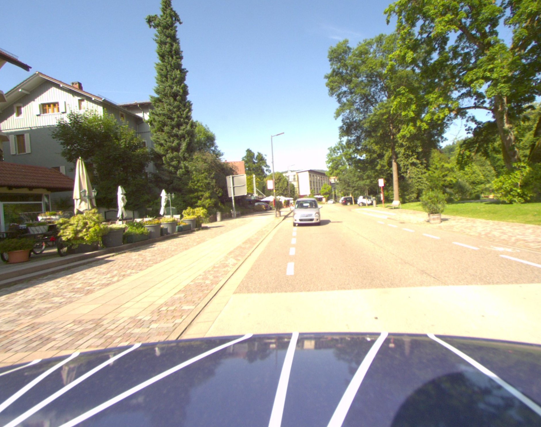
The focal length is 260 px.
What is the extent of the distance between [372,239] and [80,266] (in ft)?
31.5

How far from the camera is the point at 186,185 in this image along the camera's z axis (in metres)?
23.9

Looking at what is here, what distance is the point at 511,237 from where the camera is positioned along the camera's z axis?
835cm

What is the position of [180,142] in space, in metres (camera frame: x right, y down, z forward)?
(-7.94, -6.46, 24.41)

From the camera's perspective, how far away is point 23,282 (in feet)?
22.4

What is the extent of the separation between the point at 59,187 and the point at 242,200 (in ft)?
70.5

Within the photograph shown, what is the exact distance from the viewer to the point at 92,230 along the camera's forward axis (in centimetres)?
900

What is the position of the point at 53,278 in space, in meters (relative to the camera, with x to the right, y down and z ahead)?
(-5.36, 1.60, 7.28)

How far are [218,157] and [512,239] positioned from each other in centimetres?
3488

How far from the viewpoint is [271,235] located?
12.7 m

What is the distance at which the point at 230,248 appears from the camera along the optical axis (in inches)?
390

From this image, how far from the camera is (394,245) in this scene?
850cm

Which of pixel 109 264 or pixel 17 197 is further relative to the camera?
pixel 17 197

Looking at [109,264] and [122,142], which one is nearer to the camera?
[109,264]

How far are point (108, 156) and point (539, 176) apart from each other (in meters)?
28.5

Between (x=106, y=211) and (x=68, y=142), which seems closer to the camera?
(x=68, y=142)

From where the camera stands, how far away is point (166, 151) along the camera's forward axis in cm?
2376

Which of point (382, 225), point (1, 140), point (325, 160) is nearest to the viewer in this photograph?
point (382, 225)

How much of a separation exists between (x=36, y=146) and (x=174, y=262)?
85.3 ft

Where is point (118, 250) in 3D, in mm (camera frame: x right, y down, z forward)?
(-5324, 1291, 10045)

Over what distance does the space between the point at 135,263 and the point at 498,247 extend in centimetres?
1108

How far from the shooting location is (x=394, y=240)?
375 inches

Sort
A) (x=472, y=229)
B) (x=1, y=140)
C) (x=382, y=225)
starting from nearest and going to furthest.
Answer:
(x=472, y=229), (x=382, y=225), (x=1, y=140)
